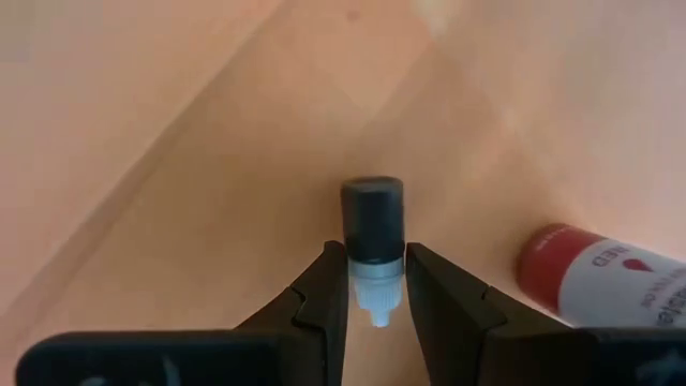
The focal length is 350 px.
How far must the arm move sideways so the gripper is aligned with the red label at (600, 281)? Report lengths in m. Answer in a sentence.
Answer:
Lining my fingers up with the red label at (600, 281) takes a sideways move of 0.067 m right.
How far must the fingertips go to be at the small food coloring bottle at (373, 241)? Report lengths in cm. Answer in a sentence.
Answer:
The separation between the fingertips and the small food coloring bottle at (373, 241) measures 1.5 cm.
